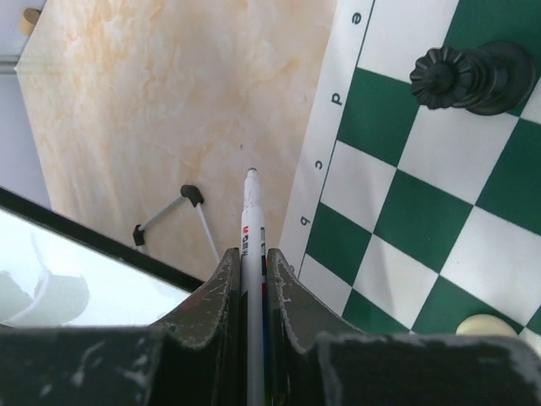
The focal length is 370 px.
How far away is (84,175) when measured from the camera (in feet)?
1.71

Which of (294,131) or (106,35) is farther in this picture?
(106,35)

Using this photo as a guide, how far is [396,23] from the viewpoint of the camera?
0.16m

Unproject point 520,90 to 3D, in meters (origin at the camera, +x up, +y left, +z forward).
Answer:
(0.039, -0.085, 0.124)

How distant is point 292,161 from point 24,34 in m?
0.61

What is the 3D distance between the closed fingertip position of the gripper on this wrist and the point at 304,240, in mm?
83

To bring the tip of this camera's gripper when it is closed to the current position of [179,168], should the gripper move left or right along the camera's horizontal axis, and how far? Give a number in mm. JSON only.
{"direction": "left", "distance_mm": 75}

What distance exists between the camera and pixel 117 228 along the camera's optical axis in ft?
1.54

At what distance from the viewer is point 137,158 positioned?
1.247 feet

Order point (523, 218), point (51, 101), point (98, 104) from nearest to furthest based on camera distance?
point (523, 218) → point (98, 104) → point (51, 101)

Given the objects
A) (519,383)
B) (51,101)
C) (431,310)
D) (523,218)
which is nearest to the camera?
(519,383)

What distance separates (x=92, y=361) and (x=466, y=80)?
0.350 ft

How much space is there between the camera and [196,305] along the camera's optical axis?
0.275 ft

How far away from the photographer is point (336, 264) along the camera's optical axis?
0.21 meters

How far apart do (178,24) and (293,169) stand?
0.15 metres

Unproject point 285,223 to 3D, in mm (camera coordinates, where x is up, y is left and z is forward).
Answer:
(-13, -10, 237)

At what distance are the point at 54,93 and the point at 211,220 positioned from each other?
40.8cm

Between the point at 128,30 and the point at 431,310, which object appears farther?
the point at 128,30

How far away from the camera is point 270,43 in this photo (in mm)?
213

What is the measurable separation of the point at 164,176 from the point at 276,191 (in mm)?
152

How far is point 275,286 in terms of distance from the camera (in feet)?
0.32

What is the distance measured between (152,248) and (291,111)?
25.9cm

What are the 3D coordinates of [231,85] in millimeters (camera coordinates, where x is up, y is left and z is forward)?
(80, 27, 247)

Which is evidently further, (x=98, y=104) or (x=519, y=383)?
(x=98, y=104)

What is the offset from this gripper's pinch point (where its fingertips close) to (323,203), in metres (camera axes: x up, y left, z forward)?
(0.021, -0.035, 0.060)

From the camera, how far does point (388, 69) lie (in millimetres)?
165

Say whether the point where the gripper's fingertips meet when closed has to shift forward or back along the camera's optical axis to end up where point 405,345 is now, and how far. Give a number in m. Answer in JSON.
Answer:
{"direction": "back", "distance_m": 0.116}
